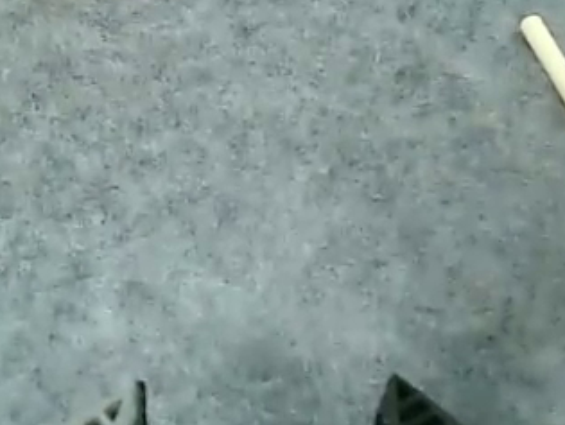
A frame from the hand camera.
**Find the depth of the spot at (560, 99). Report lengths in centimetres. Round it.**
~22 cm

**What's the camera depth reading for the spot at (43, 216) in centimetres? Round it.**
~20 cm

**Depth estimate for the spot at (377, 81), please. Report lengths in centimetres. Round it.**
~22 cm

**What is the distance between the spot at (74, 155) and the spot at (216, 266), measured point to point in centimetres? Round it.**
~5 cm

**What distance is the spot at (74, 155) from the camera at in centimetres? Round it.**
~21 cm

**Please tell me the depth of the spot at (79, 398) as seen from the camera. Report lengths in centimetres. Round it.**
~18 cm

